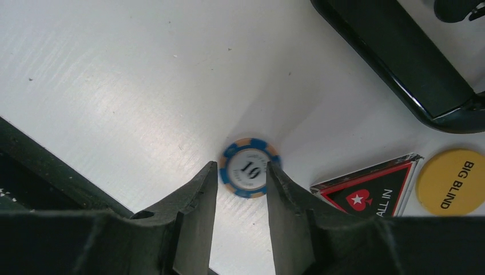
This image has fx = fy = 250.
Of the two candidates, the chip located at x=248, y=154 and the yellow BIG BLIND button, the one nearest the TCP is the chip.
